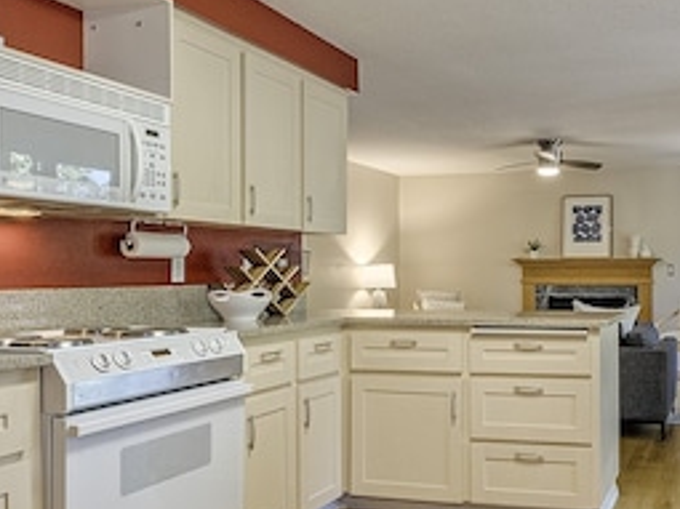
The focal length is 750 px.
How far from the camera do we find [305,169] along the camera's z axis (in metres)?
3.66

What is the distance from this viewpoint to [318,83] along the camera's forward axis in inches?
148

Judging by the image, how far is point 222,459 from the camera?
2670 millimetres

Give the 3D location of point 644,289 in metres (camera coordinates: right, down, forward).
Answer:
(3.19, 0.36, 7.35)

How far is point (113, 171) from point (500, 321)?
5.22ft

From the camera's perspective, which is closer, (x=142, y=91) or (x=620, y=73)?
(x=142, y=91)

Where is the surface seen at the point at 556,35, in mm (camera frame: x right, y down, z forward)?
(1022, -1026, 3410)

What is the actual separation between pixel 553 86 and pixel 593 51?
2.39 feet

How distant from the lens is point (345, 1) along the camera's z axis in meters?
3.21

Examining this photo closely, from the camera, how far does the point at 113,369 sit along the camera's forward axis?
226cm

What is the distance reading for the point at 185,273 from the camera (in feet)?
11.3

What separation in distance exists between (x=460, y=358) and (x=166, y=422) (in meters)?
1.32

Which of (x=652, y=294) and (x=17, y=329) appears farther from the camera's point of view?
(x=652, y=294)

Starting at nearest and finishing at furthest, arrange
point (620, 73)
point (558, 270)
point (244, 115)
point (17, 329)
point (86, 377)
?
point (86, 377)
point (17, 329)
point (244, 115)
point (620, 73)
point (558, 270)

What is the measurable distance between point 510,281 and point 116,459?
21.3 feet

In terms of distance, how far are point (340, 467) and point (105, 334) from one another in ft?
4.50

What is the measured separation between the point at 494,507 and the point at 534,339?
77cm

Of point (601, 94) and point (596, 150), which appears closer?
point (601, 94)

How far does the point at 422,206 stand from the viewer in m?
8.76

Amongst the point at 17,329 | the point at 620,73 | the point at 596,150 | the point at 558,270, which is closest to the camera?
the point at 17,329

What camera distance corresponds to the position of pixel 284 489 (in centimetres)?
307

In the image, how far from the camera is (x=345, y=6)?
3272 mm

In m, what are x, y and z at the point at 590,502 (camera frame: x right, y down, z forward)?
(1.06, 1.05, 2.99)
